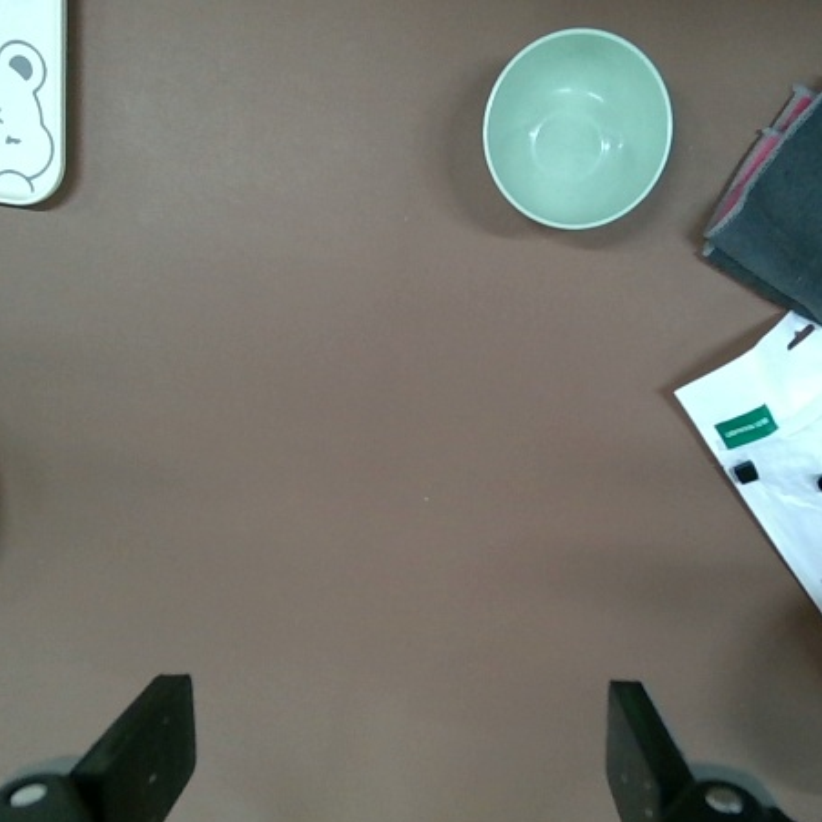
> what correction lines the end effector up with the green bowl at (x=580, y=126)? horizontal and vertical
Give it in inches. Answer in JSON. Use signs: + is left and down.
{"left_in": -4.0, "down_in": -9.4}
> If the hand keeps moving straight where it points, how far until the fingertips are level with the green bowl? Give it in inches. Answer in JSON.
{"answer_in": 13.8}
